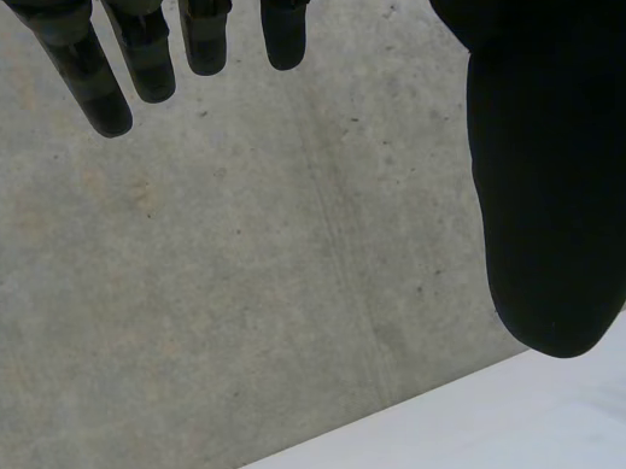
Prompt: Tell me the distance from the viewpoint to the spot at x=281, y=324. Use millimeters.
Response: ~676mm

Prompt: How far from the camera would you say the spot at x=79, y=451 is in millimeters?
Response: ~611mm

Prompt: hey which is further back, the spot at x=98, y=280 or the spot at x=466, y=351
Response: the spot at x=466, y=351

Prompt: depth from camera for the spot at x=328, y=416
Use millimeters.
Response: ~688mm

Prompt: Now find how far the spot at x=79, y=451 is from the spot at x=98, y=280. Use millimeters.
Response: ~230mm

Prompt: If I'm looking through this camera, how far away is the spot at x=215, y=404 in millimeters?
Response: ~653mm

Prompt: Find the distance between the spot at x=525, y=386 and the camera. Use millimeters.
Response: ~640mm

